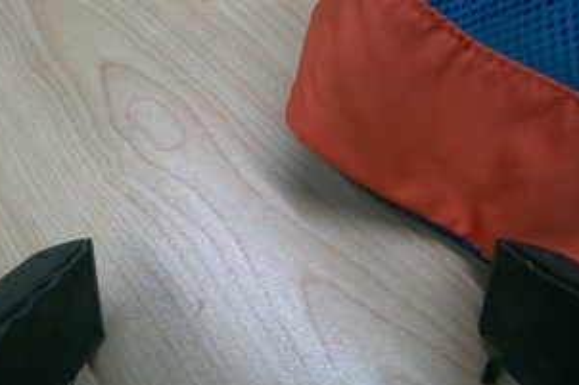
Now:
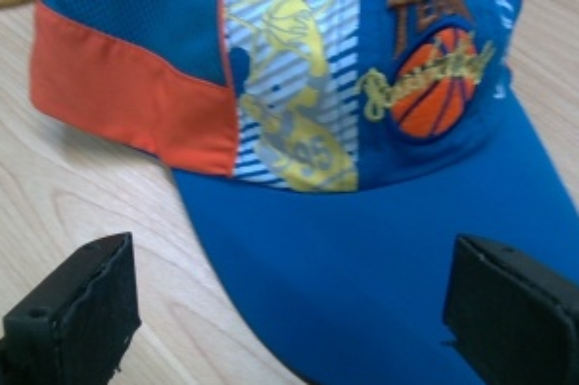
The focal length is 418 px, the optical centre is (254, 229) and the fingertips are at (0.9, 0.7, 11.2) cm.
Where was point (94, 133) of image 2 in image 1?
[377, 191]
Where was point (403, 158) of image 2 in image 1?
out of view
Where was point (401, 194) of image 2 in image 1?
out of view
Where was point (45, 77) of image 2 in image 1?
[335, 91]
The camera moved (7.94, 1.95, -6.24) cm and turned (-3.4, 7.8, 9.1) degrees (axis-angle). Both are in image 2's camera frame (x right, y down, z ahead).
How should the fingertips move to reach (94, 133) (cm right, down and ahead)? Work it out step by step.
Match in image 1: (377, 191)
Lens distortion: small
Corrected for the turn = (377, 191) rotated by (3.4, -7.8, -9.1) degrees = (309, 153)
Parallax in x = 309 − 94 = 215 px
Pixels from centre = 309 − 254 = 55 px
Depth = (focal length × move right − pixels from centre × move ahead) / parallax = (418 × 7.94 − 55 × (-6.24)) / 215 = (3318.92 − (-343.2)) / 215 = 3662.12 / 215 = 17.0 cm
Right of the camera = (x − centre x) × depth / focal length = (94 − 254) × 17.0 / 418 = -6.5 cm
Down from the camera = (y − centre y) × depth / focal length = (133 − 229) × 17.0 / 418 = -3.9 cm
From the fingertips = (right, down, depth) − fingertips = (-6.5, -3.9, 17.0) − (0.9, 0.7, 11.2) = (-7.4, -4.6, 5.8) cm
Would the fingertips close on that exact spot? no
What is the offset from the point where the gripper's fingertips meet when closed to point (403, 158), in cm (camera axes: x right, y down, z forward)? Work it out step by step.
Match in image 1: out of view, so can't triangulate
Estimated depth ≈ 13.2 cm
Right of the camera = (x − centre x) × depth / focal length = (403 − 254) × 13.2 / 418 = 4.7 cm
Down from the camera = (y − centre y) × depth / focal length = (158 − 229) × 13.2 / 418 = -2.2 cm
From the fingertips = (right, down, depth) − fingertips = (4.7, -2.2, 13.2) − (0.9, 0.7, 11.2) = (3.8, -2.9, 2.0) cm
Would the fingertips close on that exact spot? no
